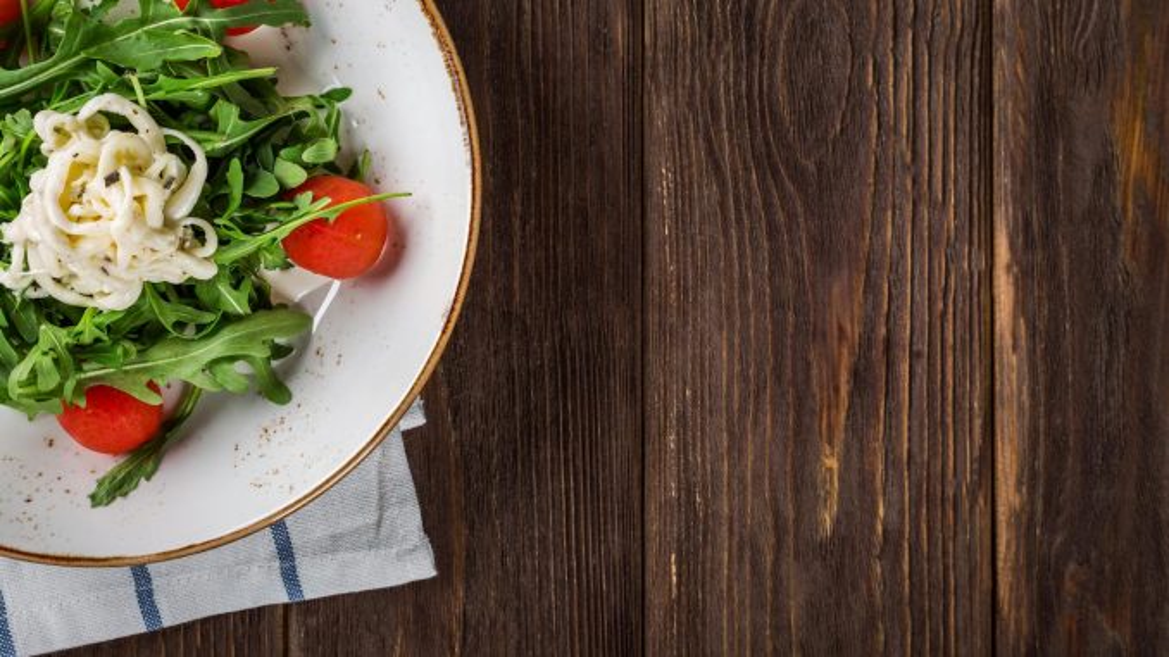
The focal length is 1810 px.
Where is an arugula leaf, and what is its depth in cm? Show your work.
Location: (199, 354)
Edge pixels: (75, 388), (311, 318)
Size in pixels = √((311 - 75)² + (388 - 318)²) = 246 px
True size ≈ 6.9 cm
Distance from the camera = focal length × true size / size in pixels = 1810 × 6.9 / 246 = 50.8 cm
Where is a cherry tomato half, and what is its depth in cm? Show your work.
Location: (342, 233)
Edge pixels: (323, 275), (359, 183)
Size in pixels = √((359 - 323)² + (275 - 183)²) = 99 px
True size ≈ 2.7 cm
Distance from the camera = focal length × true size / size in pixels = 1810 × 2.7 / 99 = 49.4 cm
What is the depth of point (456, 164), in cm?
50.5
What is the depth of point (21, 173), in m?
0.491
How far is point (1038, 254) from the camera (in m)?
0.579
